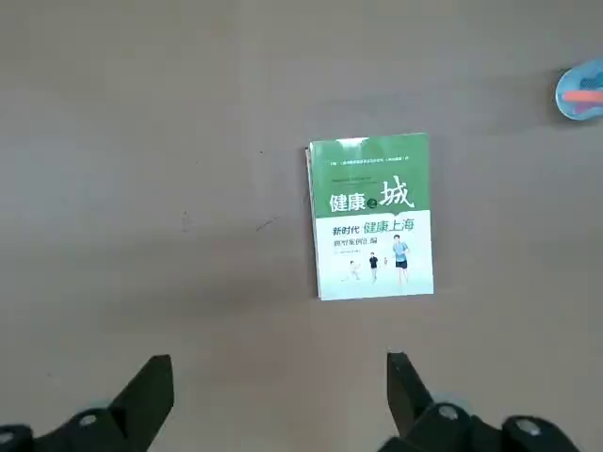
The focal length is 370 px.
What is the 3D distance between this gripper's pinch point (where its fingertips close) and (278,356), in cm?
48.5

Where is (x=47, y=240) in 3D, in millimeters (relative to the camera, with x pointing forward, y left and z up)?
(586, 413, -21)

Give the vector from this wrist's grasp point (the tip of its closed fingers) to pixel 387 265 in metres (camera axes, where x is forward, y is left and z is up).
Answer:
(0.397, -0.137, -0.002)

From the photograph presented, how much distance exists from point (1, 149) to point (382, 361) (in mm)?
703

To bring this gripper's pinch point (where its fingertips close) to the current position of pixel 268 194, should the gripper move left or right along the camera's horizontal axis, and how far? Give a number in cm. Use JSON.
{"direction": "left", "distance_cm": 4.5}

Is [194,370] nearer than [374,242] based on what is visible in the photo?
No

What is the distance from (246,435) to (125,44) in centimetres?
66.8

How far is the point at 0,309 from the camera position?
598 mm

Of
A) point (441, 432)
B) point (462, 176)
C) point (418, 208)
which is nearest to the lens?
point (441, 432)

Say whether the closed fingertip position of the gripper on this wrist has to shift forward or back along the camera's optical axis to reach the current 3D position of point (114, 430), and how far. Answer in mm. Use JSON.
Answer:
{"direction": "back", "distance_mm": 63}

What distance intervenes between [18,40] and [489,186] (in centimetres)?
76.3

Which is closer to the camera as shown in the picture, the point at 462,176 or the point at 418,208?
the point at 418,208

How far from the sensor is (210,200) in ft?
1.91

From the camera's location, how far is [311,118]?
567 mm

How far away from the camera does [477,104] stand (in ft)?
1.86

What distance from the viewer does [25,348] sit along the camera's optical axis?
1.989 feet

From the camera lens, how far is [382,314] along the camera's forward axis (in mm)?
605

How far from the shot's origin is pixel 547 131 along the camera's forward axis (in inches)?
22.57

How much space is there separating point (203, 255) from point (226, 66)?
0.30 m

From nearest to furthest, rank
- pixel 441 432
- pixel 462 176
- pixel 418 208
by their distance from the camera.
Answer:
pixel 441 432 → pixel 418 208 → pixel 462 176

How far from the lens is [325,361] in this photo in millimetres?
614

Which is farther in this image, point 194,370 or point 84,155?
point 194,370

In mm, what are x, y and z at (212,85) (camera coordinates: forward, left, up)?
(561, 139, 220)

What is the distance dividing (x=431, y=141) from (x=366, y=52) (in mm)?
171

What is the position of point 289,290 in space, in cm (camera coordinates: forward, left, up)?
(59.9, 2.1, -10.3)

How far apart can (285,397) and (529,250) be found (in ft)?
1.56

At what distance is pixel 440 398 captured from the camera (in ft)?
2.04
